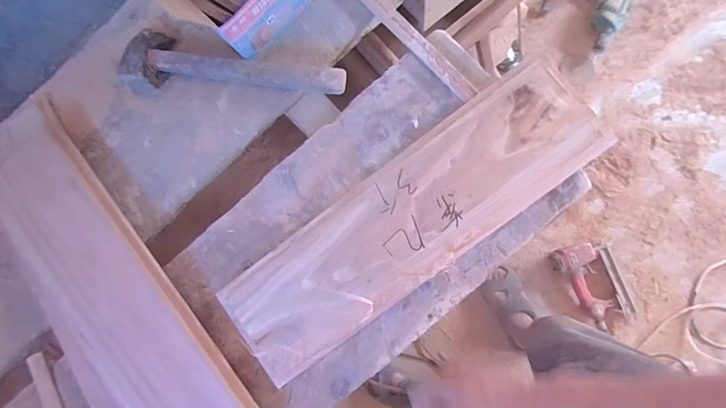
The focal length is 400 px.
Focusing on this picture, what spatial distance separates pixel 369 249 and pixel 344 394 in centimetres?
20.0

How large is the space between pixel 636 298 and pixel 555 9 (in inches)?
34.79

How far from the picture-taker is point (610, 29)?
3.746 feet

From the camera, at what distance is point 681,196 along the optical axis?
44.62 inches

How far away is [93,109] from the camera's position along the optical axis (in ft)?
2.01

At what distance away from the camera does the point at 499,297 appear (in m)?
1.11

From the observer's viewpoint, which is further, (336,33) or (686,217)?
(686,217)

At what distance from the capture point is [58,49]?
0.72 m

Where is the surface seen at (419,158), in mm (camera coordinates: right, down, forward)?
(73, -60, 518)

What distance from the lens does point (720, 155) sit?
1.13m

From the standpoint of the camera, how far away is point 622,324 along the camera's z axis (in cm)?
112.1

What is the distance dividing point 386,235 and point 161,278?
31.7cm

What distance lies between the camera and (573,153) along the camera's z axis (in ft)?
1.62

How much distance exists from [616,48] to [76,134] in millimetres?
1347

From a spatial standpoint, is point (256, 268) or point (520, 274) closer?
point (256, 268)

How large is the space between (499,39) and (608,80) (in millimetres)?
359

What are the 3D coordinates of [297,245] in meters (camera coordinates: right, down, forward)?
(-0.089, 0.057, 0.542)

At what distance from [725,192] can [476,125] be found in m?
1.07

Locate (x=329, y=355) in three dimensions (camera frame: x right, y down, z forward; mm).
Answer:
(-45, 206, 541)

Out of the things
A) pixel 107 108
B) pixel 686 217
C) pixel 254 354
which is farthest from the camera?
pixel 686 217

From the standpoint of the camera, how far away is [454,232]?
0.50m

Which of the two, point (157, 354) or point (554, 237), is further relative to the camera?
point (554, 237)

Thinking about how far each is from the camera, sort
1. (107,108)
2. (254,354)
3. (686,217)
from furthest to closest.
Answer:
(686,217), (107,108), (254,354)
